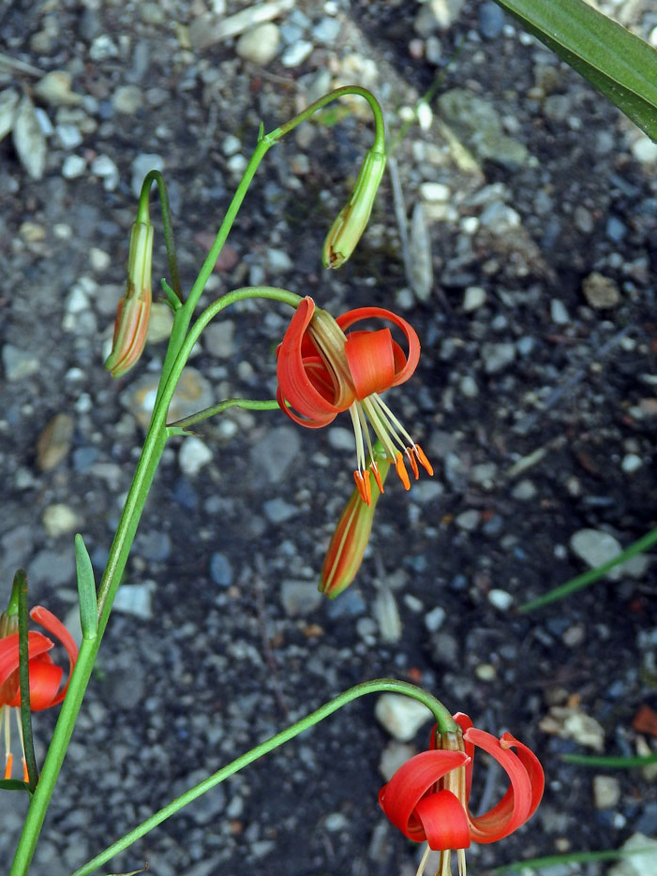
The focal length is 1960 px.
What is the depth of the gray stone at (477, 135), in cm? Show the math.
Edges: (447, 91), (519, 169)
Physical size ≈ 3.9 cm
Size in pixels = √((519 − 447)² + (169 − 91)²) = 106 px
Distance = focal length × physical size / size in pixels = 1960 × 3.9 / 106 = 72.1 cm
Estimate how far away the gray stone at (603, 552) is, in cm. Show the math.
Edges: (573, 534), (640, 576)
Physical size ≈ 2.8 cm
Size in pixels = √((640 − 573)² + (576 − 534)²) = 79 px
Distance = focal length × physical size / size in pixels = 1960 × 2.8 / 79 = 69.5 cm
